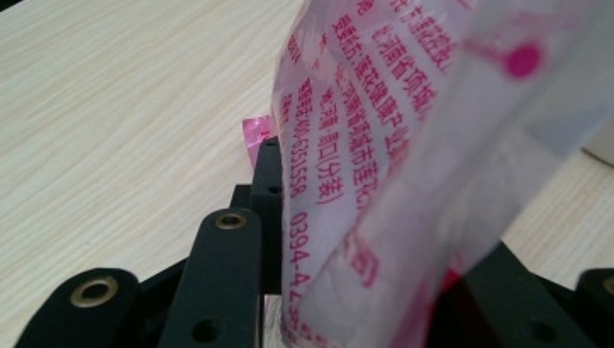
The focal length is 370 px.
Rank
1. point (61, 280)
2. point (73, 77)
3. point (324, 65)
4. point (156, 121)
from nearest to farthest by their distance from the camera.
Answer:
point (324, 65) < point (61, 280) < point (156, 121) < point (73, 77)

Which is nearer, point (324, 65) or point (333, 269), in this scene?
point (333, 269)

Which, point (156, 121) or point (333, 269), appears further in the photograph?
point (156, 121)

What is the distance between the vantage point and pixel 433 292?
2.65 inches

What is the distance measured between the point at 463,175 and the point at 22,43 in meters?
0.368

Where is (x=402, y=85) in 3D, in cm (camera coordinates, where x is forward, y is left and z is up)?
(8.0, -2.1, 1.9)

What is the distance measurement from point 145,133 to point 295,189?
0.164 metres

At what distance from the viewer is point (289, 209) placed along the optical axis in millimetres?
84

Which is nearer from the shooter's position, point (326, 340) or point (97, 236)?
point (326, 340)

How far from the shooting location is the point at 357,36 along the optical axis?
0.300 ft

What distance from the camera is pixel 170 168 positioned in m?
0.200

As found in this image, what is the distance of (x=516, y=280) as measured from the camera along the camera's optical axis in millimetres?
63

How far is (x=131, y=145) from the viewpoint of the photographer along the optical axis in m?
0.213

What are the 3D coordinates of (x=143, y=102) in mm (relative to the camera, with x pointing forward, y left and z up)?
(232, 106, 46)

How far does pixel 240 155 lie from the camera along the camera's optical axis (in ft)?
0.649

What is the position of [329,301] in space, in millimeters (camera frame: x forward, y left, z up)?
(69, -4, -24)

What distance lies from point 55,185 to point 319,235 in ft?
0.639

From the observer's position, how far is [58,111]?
0.241 m

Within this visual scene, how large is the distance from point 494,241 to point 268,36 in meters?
0.217

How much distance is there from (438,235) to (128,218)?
16.7 cm

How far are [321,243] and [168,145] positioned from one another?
0.525 feet

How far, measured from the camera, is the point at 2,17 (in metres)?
0.326

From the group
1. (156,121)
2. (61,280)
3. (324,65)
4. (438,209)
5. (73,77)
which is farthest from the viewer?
(73,77)
